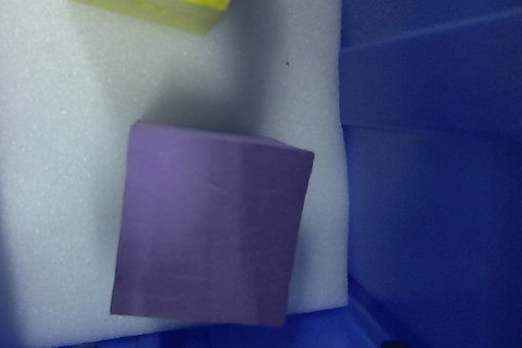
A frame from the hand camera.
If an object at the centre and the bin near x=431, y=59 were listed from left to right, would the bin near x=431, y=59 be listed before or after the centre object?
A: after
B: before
A

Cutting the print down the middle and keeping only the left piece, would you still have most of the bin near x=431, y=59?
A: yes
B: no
B

